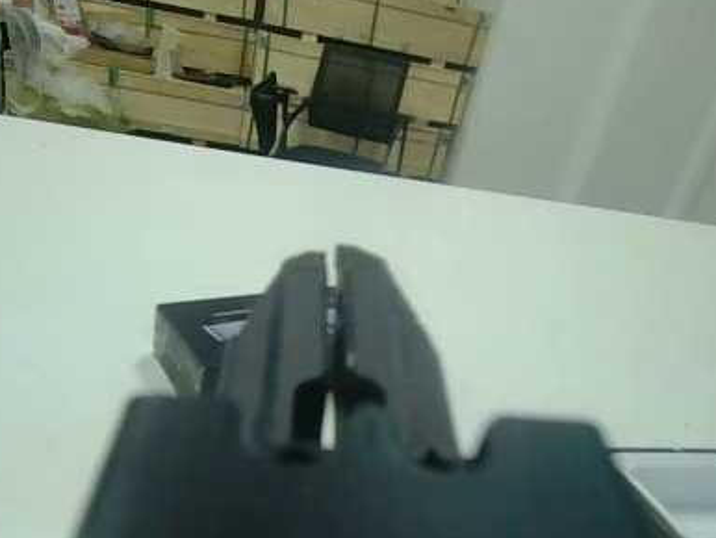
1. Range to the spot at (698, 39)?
I'd estimate 255.9 cm.
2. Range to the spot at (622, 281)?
I'd estimate 49.1 cm.
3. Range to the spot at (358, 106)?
I'd estimate 244.3 cm.
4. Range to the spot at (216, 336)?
I'd estimate 21.5 cm.
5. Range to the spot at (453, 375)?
I'd estimate 27.8 cm.
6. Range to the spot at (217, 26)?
I'd estimate 266.5 cm.
